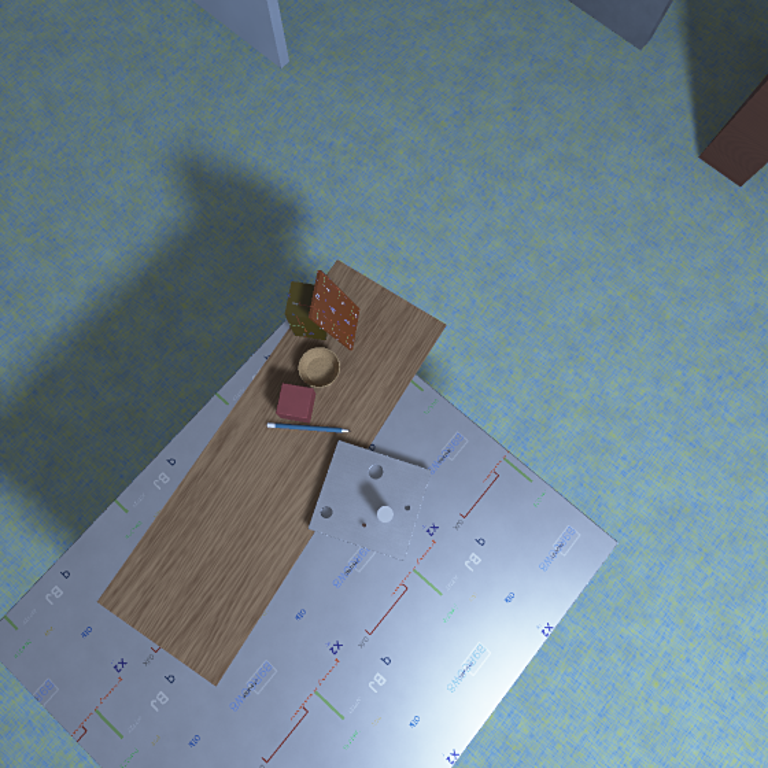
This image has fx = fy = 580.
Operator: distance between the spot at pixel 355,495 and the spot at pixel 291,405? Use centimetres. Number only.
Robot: 17.3
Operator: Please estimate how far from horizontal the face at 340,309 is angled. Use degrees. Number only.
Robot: 69
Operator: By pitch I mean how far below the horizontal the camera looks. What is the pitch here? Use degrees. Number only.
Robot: 77
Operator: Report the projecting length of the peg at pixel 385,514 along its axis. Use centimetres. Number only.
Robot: 5.2
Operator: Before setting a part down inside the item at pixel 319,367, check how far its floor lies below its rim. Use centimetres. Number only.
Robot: 2.2
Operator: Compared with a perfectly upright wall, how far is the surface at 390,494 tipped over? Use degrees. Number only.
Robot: 90
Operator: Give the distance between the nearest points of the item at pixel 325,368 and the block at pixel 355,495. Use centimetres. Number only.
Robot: 8.8
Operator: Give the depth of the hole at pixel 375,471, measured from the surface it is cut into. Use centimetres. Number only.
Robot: 1.4
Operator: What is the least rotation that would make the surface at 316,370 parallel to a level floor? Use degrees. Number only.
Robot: 1
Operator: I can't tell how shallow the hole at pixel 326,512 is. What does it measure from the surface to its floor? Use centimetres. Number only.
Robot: 1.6
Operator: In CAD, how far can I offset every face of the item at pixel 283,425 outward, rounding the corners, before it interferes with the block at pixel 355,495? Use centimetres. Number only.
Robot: 1.4
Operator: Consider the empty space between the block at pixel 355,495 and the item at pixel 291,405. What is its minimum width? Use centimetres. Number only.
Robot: 5.6
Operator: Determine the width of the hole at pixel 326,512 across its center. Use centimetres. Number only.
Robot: 1.9
